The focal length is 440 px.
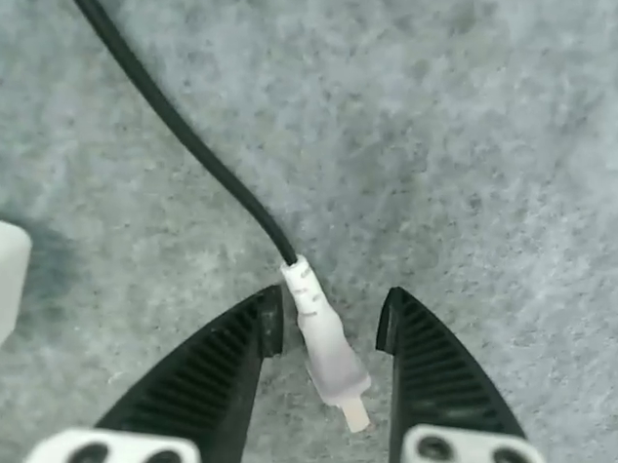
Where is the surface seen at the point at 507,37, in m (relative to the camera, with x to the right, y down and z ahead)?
(0.060, -0.058, 0.134)

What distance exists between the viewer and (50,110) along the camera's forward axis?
4.22 inches

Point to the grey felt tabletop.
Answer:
[486,144]

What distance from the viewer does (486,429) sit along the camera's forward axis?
0.265 feet

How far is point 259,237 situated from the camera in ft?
0.435

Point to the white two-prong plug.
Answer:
(320,339)

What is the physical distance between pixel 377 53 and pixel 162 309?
0.097 metres

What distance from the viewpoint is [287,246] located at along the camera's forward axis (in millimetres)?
137

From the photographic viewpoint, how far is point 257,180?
12.6 cm

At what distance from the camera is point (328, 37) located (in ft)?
0.388

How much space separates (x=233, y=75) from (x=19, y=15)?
49 millimetres

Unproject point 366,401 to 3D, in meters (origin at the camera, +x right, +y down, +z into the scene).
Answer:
(0.023, 0.067, 0.175)

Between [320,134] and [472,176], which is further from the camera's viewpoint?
[472,176]

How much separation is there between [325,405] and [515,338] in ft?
0.282

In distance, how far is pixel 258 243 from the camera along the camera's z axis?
5.24 inches

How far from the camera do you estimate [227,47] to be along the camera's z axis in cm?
11.2

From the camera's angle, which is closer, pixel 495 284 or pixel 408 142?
pixel 408 142

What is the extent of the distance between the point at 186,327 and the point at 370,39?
0.100 m

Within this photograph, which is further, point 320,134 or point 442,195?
point 442,195
